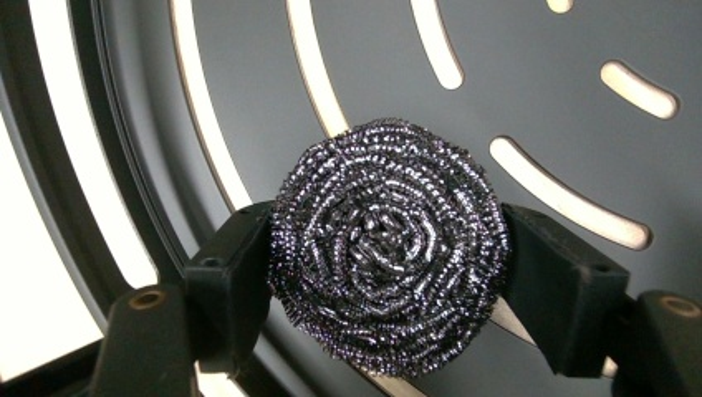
Query: Camera-to-spot at <636, 90> range in cm?
Result: 11.3 cm from the camera.
Query: At what distance from the camera does the spot at <293, 267> appear in cm?
Result: The depth is 8.2 cm.
Query: How far away does the spot at <378, 58> sit from the point where this was shot in cm?
Result: The spot at <378, 58> sits about 11.9 cm away.
Query: Depth estimate for the spot at <507, 258>, please. (in cm)
Result: 8.3 cm or so.
Query: For this image, is the spot at <504, 277> less than 10 cm away from the camera?
Result: Yes.
